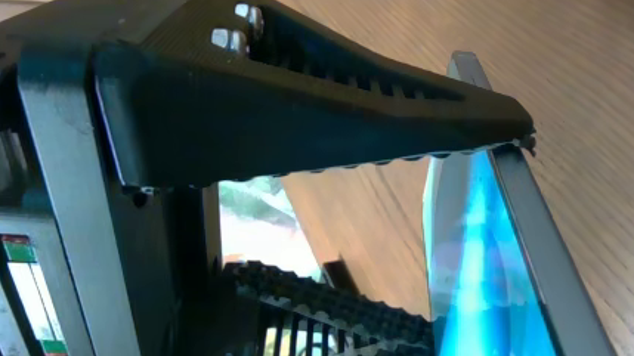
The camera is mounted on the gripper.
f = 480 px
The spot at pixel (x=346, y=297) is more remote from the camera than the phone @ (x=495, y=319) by 2.3 inches.
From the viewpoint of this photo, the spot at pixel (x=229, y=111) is 3.0 inches away.
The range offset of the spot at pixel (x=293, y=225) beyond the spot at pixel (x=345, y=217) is 19.2 inches.
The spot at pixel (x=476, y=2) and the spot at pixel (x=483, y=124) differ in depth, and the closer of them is the spot at pixel (x=483, y=124).
